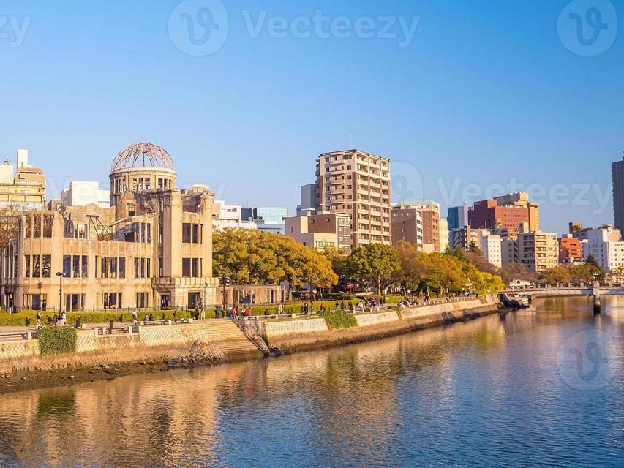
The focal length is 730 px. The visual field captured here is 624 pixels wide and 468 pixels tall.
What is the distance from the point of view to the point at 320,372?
70.8m

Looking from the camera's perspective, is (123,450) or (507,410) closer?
(123,450)

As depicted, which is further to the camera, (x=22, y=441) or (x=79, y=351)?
(x=79, y=351)

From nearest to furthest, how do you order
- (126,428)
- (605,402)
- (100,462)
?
(100,462)
(126,428)
(605,402)

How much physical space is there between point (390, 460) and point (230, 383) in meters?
25.2

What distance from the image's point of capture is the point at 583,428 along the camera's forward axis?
47.4m

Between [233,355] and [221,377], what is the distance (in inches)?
447

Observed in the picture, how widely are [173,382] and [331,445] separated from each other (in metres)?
22.9

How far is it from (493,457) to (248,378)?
1158 inches

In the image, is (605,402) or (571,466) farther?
(605,402)

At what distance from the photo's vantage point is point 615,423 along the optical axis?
4909 centimetres

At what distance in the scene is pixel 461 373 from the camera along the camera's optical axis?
71438 millimetres

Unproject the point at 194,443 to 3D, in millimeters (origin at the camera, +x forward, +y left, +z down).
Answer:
(42311, 6901, 12216)

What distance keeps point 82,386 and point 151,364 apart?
32.7 feet

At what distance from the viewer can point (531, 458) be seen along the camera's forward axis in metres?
40.5

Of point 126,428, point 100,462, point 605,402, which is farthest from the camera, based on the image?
point 605,402

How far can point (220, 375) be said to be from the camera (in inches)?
2642

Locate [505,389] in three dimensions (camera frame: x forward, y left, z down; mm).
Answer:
(61840, -15719, 12760)

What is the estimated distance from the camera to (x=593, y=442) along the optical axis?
44166mm

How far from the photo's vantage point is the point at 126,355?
66729mm

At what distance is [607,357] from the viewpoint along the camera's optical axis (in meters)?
81.8

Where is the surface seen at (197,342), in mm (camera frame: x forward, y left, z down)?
(74171, 11825, 11144)

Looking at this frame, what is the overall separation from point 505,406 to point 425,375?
16.2 m
